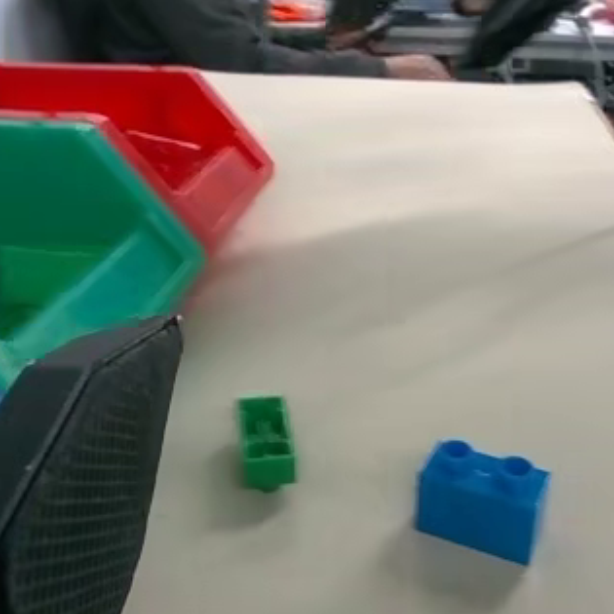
Can you estimate how wide the blue brick at x=480, y=501 actually is (inches)? Return JSON.
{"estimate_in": 1.3}

